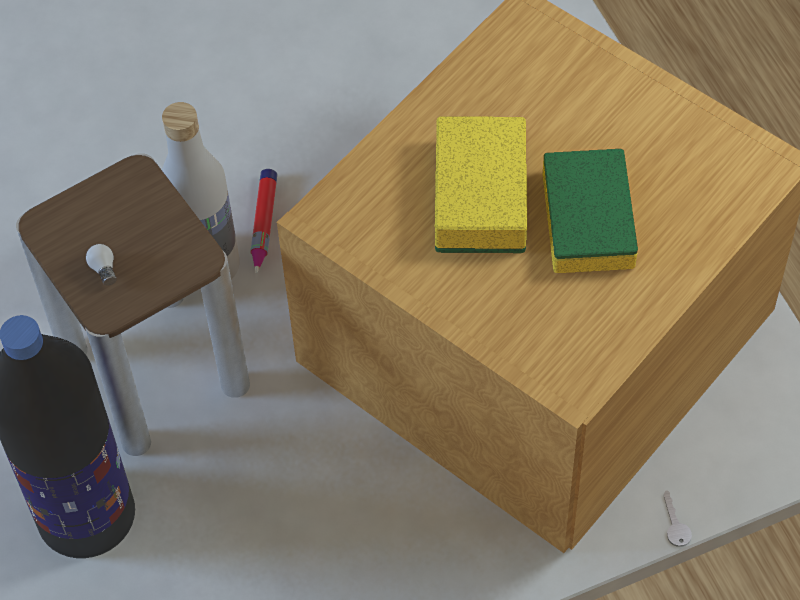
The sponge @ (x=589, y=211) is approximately 0.07 m in width.
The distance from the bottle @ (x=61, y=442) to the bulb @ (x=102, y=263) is 0.16 m.
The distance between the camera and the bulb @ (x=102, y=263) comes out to 1.60 m.
